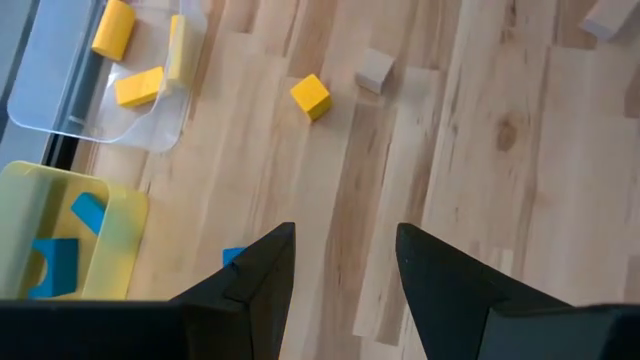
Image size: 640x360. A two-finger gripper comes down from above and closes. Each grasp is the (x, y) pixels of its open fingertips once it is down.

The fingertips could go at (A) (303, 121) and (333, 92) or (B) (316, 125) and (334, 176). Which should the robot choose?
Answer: A

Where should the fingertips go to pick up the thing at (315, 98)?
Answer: [[293, 115], [333, 86]]

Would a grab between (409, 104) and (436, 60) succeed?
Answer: No

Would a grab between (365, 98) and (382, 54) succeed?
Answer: Yes

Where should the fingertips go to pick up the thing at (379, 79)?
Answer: [[352, 66], [397, 86]]

